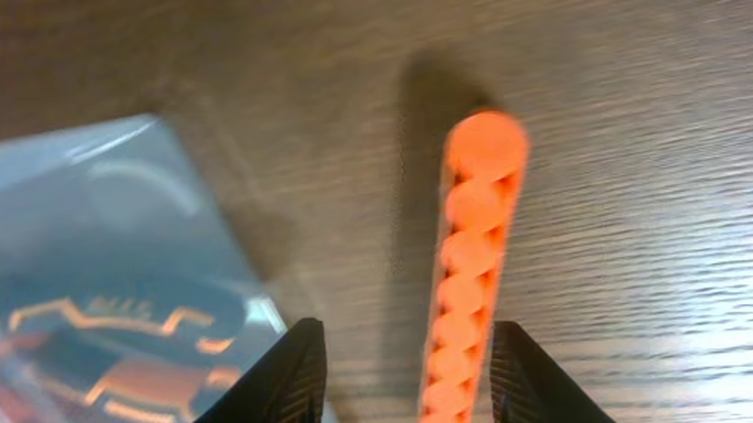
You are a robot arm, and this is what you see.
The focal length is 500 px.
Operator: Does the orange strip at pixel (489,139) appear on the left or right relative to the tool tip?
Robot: Right.
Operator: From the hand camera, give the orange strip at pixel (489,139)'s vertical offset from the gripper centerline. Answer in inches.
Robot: Up by 1.0 in.
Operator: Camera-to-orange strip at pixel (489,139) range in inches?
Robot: About 4.9 in.
